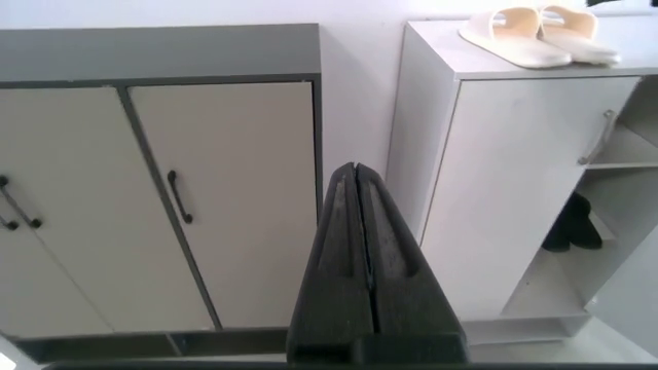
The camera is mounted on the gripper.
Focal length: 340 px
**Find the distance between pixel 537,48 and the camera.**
45.1 centimetres

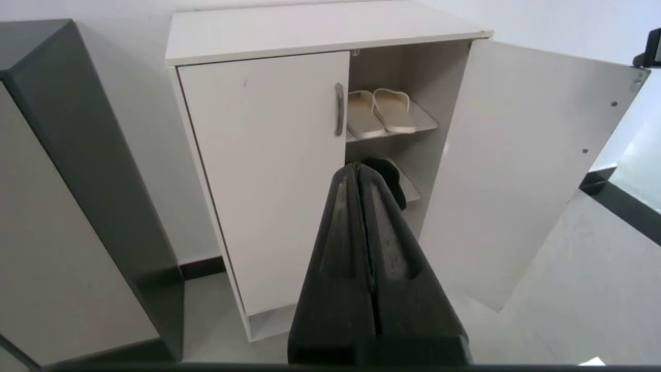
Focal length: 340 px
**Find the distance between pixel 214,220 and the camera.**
57.5 centimetres

